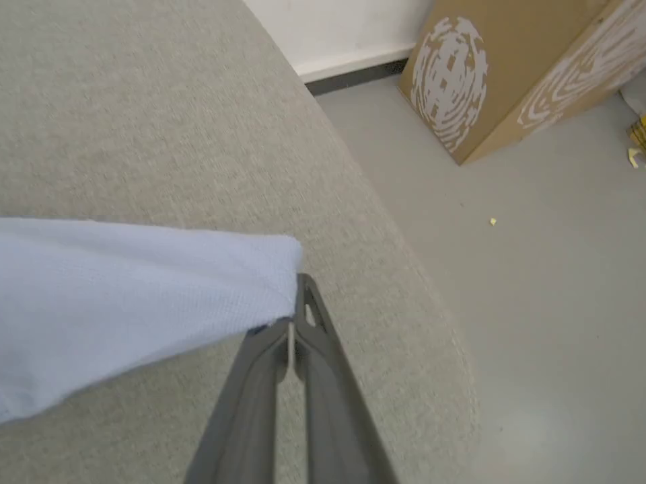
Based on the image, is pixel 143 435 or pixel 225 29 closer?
pixel 143 435

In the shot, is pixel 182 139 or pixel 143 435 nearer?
pixel 143 435

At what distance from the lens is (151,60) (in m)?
0.26

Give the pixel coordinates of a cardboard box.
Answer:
[509, 74]

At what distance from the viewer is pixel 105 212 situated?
182mm

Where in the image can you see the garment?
(65, 296)

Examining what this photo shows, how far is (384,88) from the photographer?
0.76m

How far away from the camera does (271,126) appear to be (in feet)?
0.82

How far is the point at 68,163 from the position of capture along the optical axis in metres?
0.19

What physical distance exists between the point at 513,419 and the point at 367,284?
43.4 centimetres

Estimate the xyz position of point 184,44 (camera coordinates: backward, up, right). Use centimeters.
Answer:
(-27.9, 17.5, -12.2)

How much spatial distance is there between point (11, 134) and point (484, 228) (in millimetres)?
661

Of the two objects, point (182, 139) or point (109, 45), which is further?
point (109, 45)

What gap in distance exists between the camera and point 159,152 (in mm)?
211

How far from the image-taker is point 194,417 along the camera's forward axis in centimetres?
15.1

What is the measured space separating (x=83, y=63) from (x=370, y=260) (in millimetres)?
268

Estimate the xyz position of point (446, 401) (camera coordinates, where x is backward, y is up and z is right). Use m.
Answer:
(-0.179, -0.084, 0.064)

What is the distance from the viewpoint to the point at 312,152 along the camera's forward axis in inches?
9.70

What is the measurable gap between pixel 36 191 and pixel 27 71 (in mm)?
123
